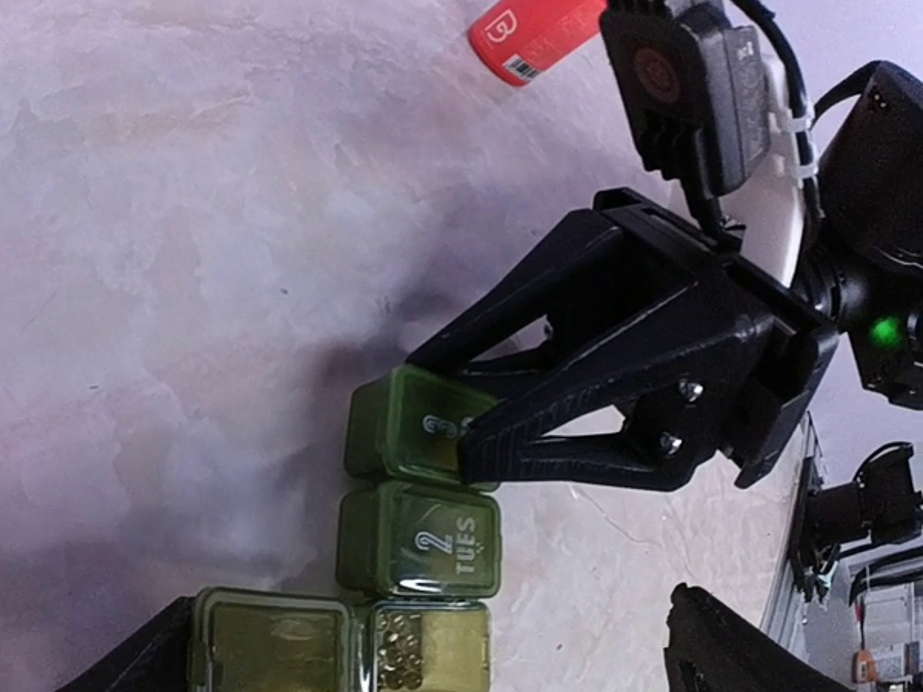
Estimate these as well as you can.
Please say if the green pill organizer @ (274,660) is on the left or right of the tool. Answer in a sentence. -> The lateral correction needed for the green pill organizer @ (274,660) is to the left.
